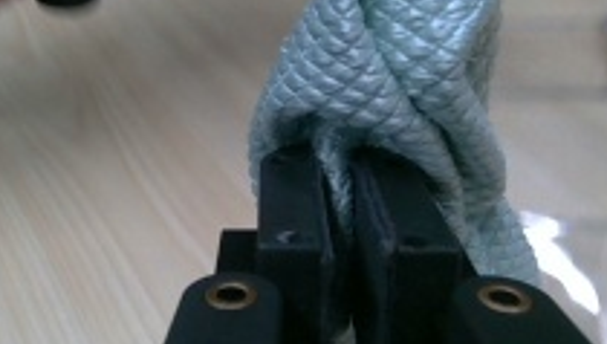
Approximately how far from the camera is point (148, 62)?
0.916ft

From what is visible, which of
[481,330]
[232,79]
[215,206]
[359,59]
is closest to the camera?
[481,330]

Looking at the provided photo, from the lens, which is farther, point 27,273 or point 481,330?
point 27,273

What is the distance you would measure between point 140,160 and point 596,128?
16.6 cm

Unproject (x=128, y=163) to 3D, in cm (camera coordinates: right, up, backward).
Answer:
(-6.8, 0.3, -24.2)

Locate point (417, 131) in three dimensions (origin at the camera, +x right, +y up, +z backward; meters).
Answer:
(0.017, 0.006, -0.094)

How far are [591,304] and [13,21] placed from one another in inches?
11.54

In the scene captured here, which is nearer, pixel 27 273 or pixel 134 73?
pixel 27 273

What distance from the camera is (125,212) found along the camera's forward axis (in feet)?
0.74

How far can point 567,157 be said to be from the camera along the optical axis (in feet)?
0.70

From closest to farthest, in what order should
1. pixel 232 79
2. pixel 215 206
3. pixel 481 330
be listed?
pixel 481 330, pixel 215 206, pixel 232 79

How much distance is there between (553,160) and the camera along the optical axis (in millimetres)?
214

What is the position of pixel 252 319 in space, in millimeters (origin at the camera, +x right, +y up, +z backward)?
(-5, -15, -65)

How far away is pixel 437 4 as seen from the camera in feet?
0.29

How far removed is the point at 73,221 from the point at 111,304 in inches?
1.62

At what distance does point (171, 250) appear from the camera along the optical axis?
8.40 inches

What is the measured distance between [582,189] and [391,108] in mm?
138

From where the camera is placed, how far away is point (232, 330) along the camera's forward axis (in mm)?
64

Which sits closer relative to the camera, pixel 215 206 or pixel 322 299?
pixel 322 299

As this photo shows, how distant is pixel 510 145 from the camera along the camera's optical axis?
0.22m

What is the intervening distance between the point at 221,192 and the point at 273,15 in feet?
0.33

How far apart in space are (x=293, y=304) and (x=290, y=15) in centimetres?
22.7

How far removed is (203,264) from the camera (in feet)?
0.68
